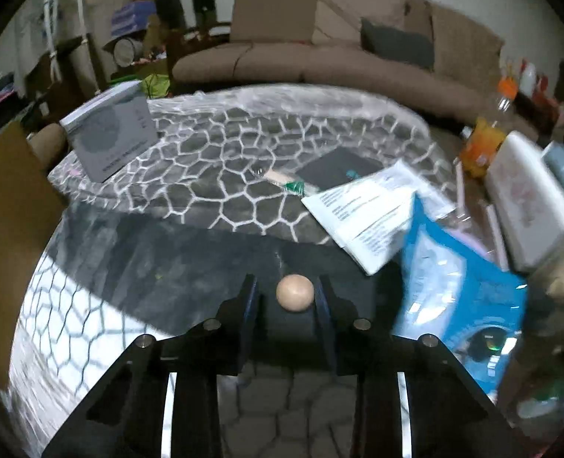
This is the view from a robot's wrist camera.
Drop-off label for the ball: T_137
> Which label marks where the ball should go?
The ball should go to T_137.
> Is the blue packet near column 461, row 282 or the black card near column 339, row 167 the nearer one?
the blue packet
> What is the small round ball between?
It is between the two dark fingers of your gripper.
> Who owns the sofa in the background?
Can't tell from the photo.
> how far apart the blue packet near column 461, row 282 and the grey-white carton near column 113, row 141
381 mm
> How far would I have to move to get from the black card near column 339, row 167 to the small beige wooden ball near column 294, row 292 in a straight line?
151 mm
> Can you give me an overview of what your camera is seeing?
A small beige ball sits between two dark gripper fingers, over a table covered with a patterned cloth that has a dark band across it. Around it are a grey box, a white packet, a blue packet and other clutter on the right. A brown sofa with cushions is in the background.
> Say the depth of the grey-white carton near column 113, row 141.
219 mm
